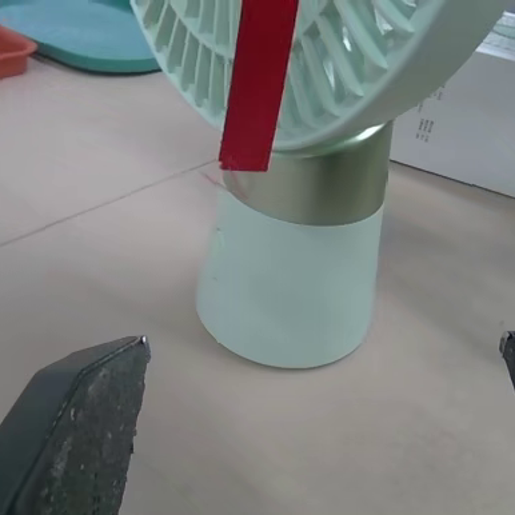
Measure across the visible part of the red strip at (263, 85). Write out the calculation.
Physical size ≈ 1.1 cm
Edge pixels: (231, 81), (283, 88)
Size in the image = √((283 − 231)² + (88 − 81)²) = 52 px
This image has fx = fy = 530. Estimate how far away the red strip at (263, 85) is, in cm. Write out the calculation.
Distance from the camera = focal length × physical size ÷ size in the image = 530 × 1.1 ÷ 52 = 11.2 cm
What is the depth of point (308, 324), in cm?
20.6
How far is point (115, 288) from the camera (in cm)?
23.5
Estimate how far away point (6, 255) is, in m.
0.24
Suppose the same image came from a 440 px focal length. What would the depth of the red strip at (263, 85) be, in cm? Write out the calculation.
Distance from the camera = focal length × physical size ÷ size in the image = 440 × 1.1 ÷ 52 = 9.3 cm
